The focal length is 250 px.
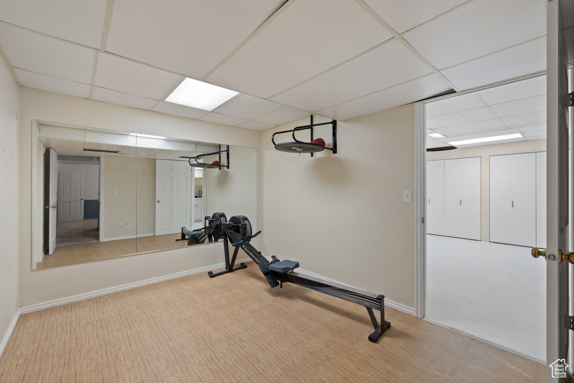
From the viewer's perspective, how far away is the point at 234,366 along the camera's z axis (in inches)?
72.4

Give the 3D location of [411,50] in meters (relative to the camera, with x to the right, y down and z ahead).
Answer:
(0.85, -0.96, 1.67)

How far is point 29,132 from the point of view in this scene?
2.57 meters

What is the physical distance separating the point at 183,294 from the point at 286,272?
1.31 meters

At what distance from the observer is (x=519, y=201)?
5.57 metres

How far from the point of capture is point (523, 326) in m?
2.39

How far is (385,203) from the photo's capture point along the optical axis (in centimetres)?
283

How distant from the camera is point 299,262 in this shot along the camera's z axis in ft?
12.9

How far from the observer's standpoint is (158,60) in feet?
6.28

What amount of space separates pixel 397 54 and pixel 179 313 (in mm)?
3088

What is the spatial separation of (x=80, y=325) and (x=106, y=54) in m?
2.44

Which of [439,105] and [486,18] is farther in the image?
[439,105]

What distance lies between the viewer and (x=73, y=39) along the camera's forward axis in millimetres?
1680

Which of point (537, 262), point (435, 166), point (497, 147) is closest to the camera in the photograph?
point (537, 262)

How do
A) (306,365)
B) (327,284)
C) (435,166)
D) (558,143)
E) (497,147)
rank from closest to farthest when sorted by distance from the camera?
(558,143) < (306,365) < (327,284) < (497,147) < (435,166)

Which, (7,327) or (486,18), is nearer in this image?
(486,18)

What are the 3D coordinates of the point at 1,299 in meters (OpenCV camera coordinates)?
(-2.27, 0.86, 1.96)

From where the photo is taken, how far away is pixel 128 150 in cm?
323

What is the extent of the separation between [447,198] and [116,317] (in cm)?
763

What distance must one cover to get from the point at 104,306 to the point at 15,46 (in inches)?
98.2

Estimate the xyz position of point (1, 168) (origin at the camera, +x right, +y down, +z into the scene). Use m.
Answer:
(-2.26, -0.18, 1.94)

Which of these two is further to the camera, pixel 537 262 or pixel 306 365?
pixel 537 262

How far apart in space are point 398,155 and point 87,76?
316 centimetres
